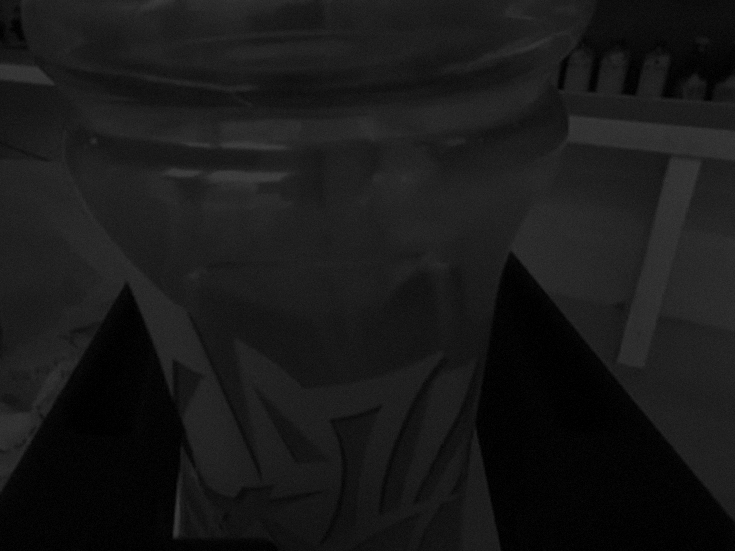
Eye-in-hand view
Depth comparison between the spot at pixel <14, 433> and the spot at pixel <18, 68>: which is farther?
the spot at pixel <18, 68>
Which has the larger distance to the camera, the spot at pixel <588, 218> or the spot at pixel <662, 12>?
the spot at pixel <662, 12>
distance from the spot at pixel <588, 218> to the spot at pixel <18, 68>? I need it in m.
0.597 m
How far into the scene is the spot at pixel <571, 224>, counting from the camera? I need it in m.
0.571 m
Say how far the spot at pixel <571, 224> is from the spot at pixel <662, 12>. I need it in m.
1.473 m
